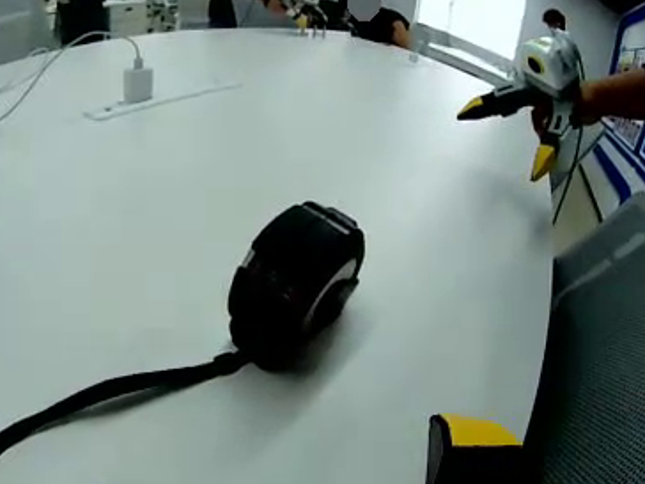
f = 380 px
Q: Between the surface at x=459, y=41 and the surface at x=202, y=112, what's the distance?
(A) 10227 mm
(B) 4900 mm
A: (B) 4900 mm
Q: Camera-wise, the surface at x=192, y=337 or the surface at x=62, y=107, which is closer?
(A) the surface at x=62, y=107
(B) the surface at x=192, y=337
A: (B) the surface at x=192, y=337
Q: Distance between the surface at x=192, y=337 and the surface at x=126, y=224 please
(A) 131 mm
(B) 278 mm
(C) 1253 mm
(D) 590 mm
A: (A) 131 mm
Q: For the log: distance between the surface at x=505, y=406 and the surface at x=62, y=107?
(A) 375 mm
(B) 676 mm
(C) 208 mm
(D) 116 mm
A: (B) 676 mm
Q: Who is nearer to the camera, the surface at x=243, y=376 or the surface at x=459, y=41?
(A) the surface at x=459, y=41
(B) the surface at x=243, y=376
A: (B) the surface at x=243, y=376
